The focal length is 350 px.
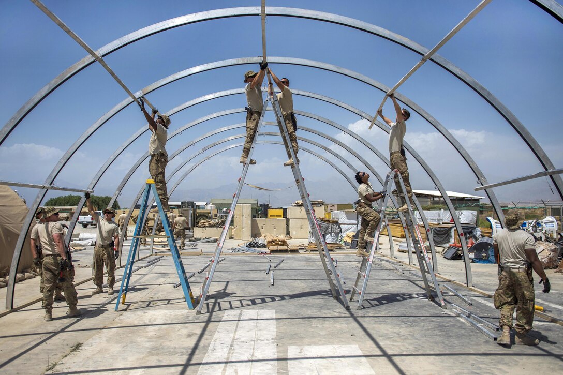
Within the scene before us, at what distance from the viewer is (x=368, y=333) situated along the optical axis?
16.0 feet

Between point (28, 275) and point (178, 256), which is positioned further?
point (28, 275)

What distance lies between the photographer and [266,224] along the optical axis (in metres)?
22.0

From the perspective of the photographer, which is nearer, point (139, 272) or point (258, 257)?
point (139, 272)

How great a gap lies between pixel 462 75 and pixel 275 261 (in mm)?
8385

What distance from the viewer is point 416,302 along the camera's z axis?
6.61 m

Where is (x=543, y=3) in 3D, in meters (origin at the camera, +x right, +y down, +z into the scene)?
(3.21, -2.25, 4.23)

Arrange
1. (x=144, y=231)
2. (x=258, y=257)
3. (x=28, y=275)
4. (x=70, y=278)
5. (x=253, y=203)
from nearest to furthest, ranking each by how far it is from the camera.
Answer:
(x=70, y=278)
(x=28, y=275)
(x=258, y=257)
(x=144, y=231)
(x=253, y=203)

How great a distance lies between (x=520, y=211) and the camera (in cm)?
476

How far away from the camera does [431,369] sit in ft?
12.3

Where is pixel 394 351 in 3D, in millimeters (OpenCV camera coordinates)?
(1370, 2004, 4211)

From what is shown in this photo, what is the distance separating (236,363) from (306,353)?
851 mm

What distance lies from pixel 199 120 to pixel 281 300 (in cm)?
722

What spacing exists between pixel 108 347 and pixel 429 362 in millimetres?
3953

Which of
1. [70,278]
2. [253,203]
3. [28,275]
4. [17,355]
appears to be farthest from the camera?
[253,203]

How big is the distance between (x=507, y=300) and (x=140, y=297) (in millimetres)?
6531

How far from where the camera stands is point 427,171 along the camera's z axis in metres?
9.66

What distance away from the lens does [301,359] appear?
4.02 m

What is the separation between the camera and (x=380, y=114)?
6.96 m

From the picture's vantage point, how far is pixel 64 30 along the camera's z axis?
4.35 m

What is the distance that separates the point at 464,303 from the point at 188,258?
381 inches

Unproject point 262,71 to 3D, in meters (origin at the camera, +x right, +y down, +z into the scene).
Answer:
(-0.33, -1.98, 5.89)

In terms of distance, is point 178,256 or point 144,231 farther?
point 144,231
